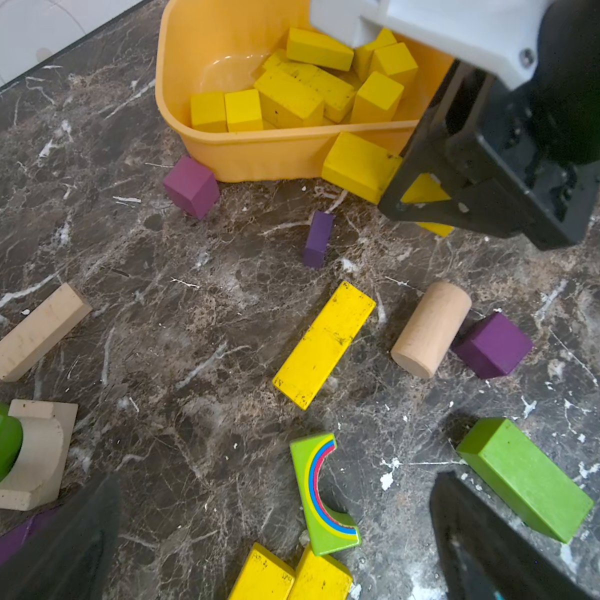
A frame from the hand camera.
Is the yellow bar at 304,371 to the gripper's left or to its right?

For the yellow bar at 304,371, it's right.

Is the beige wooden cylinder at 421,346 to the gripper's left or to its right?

For the beige wooden cylinder at 421,346, it's right.

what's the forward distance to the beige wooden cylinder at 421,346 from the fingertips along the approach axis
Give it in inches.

Close to 4.8 inches.

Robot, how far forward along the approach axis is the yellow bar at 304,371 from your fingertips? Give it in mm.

126 millimeters.

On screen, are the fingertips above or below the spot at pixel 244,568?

In the image, the fingertips are above the spot at pixel 244,568.

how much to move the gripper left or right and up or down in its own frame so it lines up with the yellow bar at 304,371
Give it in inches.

To line the gripper up with the yellow bar at 304,371 in its own frame, it should move 0.8 inches to the right and 2.4 inches down.

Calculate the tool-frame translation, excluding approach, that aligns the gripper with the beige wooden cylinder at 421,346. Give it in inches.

Move the gripper 3.8 inches to the right and 1.5 inches down.

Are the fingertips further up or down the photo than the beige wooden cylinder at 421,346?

In the photo, the fingertips appear further down.

